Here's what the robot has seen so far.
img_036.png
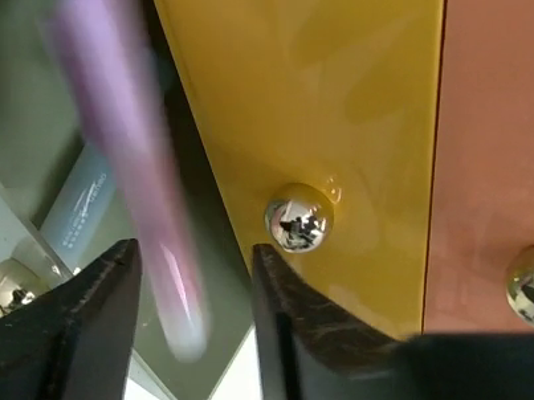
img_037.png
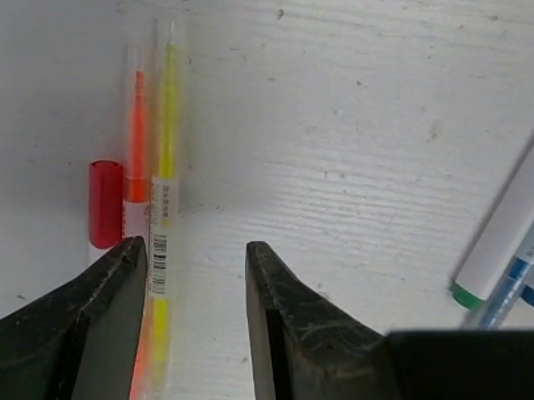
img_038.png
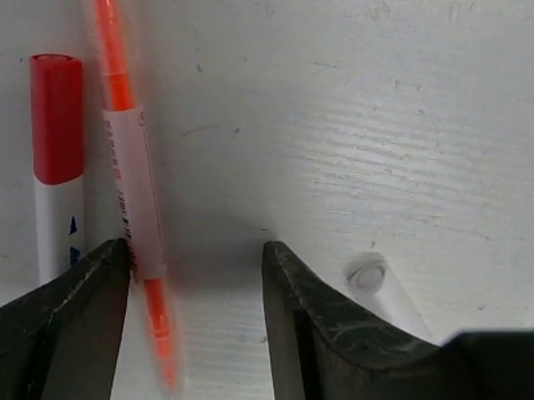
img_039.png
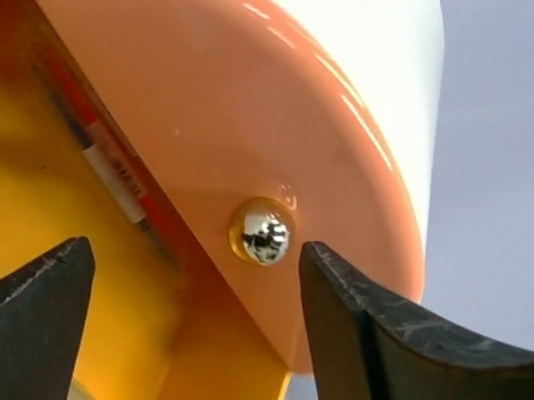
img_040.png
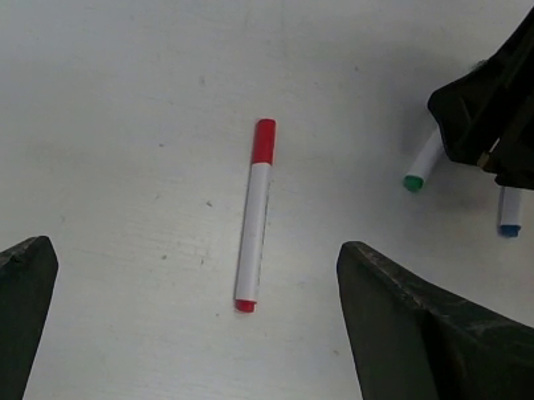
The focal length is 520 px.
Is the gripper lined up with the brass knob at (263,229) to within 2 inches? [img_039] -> Yes.
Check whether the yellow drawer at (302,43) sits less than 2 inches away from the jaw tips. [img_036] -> No.
